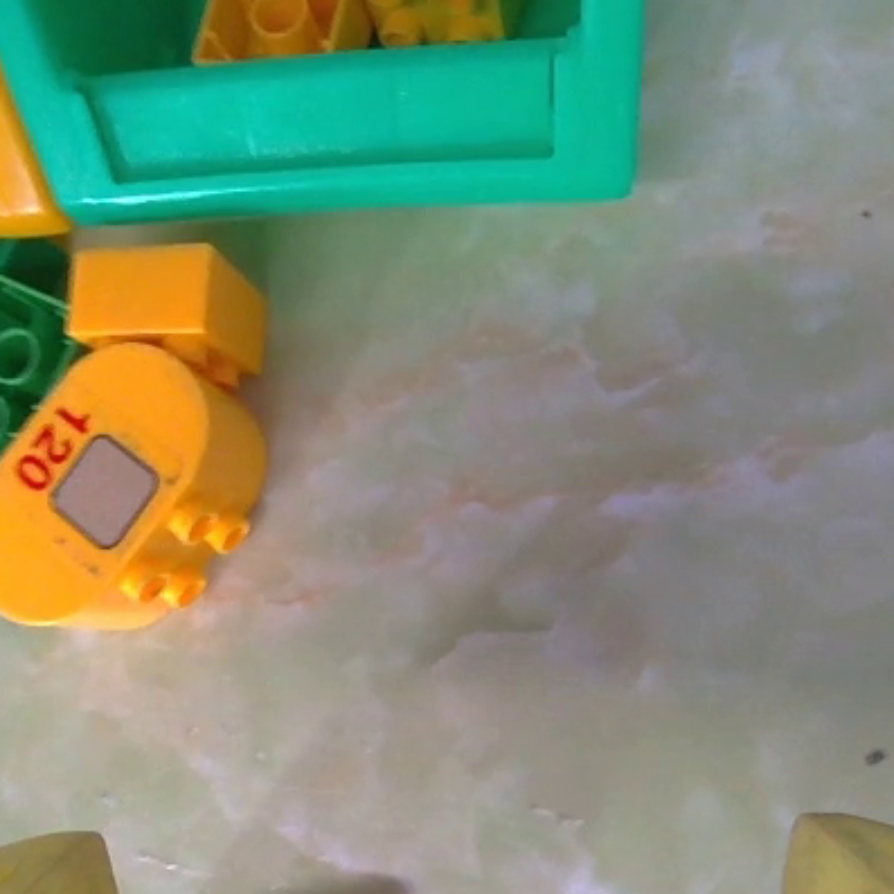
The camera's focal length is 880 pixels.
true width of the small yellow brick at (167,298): 22 mm
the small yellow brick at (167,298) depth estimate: 181 mm
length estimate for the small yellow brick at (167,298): 42 mm
